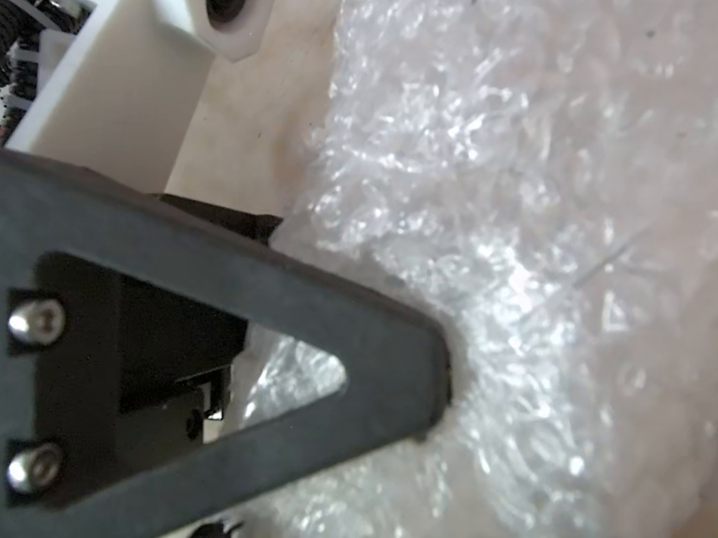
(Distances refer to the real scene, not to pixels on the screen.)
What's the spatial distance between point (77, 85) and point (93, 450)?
7.4 centimetres or so.

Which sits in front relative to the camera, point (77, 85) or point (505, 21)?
Looks like point (505, 21).

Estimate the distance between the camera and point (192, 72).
The camera is 14.5 centimetres from point (192, 72).

